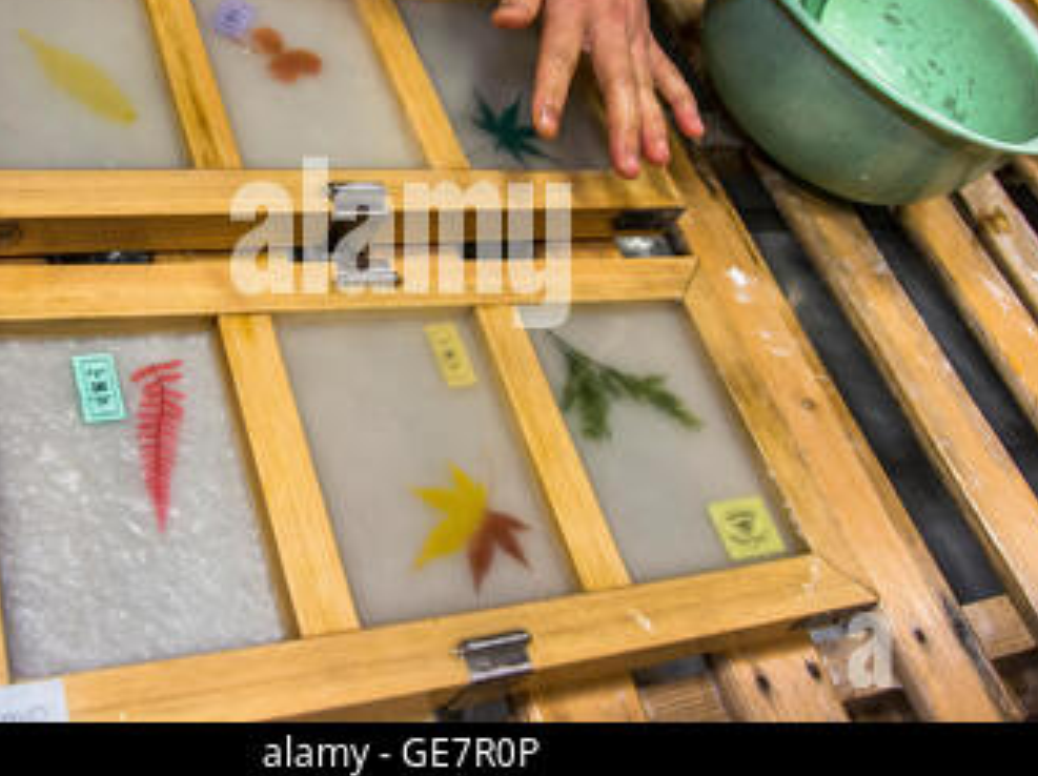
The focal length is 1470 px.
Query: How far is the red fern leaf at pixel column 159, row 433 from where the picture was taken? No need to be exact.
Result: 675 millimetres.
